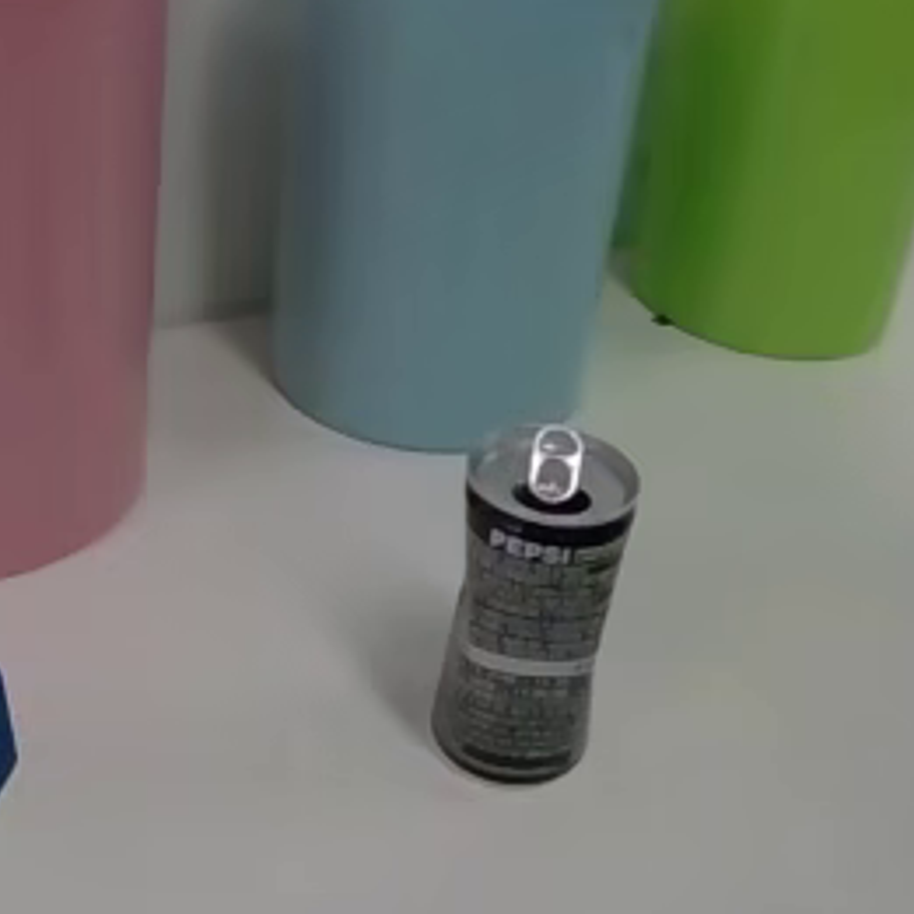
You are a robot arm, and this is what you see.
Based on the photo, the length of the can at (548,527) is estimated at 4.4 in.
